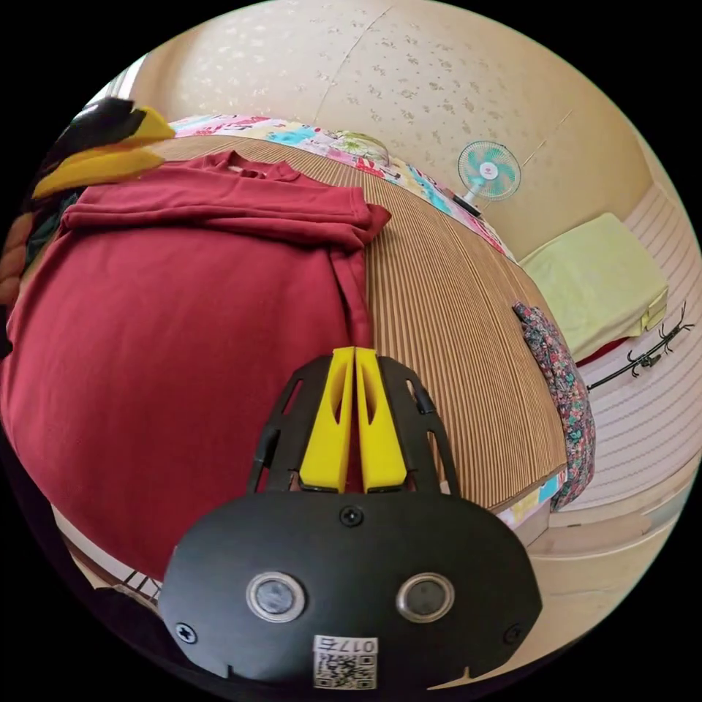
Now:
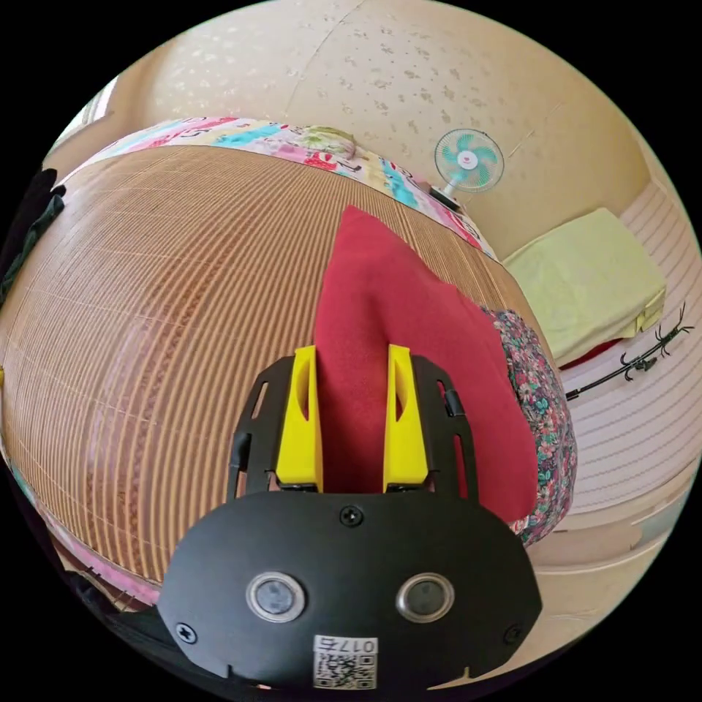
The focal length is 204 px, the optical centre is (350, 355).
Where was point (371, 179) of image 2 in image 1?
[410, 186]
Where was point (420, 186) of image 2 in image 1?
[445, 193]
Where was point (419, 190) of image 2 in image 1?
[446, 197]
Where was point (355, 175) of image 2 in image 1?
[397, 182]
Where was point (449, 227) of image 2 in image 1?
[477, 233]
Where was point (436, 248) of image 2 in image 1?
[477, 254]
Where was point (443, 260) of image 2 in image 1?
[485, 264]
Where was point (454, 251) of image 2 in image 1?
[489, 256]
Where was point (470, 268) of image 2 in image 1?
[502, 271]
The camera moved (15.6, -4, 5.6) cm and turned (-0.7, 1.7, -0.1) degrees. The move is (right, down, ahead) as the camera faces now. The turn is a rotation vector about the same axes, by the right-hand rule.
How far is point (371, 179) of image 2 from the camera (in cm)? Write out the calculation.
Same point in image 1: (410, 186)
Lens distortion: too large to triangulate
Estimated depth ≈ 58.0 cm
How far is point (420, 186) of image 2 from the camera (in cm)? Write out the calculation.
Same point in image 1: (445, 193)
Lens distortion: too large to triangulate
Estimated depth ≈ 86.7 cm
